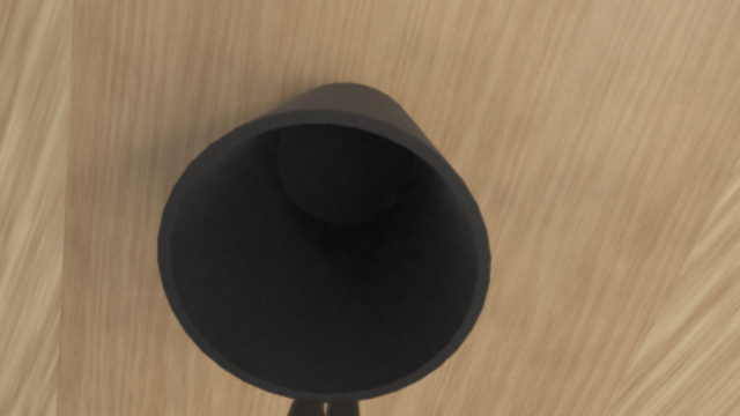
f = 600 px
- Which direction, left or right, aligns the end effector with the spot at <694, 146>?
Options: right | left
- right
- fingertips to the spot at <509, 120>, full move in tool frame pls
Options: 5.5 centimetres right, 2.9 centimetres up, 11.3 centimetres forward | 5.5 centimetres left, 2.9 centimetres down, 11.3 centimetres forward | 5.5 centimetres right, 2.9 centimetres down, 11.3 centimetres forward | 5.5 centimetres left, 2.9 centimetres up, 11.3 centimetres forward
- 5.5 centimetres right, 2.9 centimetres up, 11.3 centimetres forward
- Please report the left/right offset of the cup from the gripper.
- 0.8 centimetres left.
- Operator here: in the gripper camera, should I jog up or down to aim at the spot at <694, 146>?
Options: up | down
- up
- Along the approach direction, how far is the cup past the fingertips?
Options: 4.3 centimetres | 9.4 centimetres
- 9.4 centimetres
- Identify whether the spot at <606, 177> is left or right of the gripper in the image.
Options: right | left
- right
